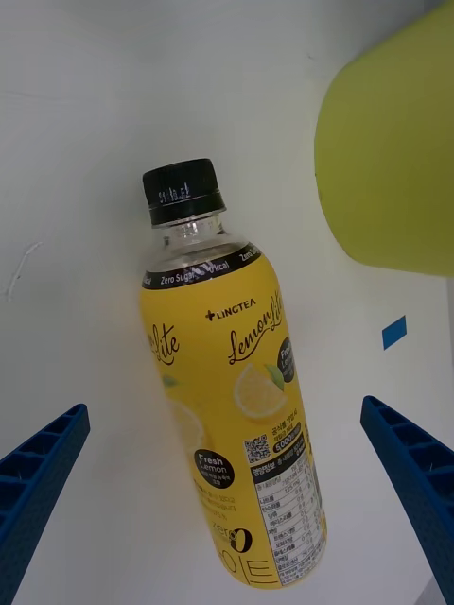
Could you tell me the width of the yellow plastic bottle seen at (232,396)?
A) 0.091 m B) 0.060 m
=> B) 0.060 m
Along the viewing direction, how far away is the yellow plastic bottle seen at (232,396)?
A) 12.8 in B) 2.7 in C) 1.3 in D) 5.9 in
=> D) 5.9 in
